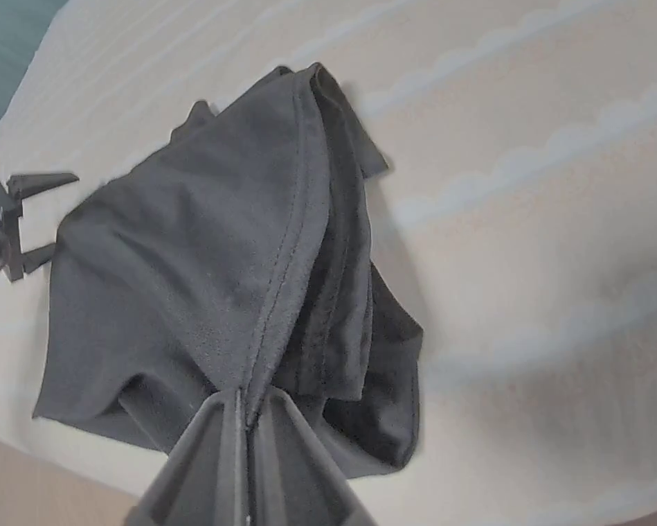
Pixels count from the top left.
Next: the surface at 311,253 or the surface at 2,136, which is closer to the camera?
the surface at 311,253
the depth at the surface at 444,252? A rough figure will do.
0.17 metres
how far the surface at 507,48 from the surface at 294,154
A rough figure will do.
0.14 metres
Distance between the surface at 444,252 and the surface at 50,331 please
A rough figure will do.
0.31 metres
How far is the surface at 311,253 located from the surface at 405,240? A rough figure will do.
0.06 metres
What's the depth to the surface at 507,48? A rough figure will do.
0.18 metres
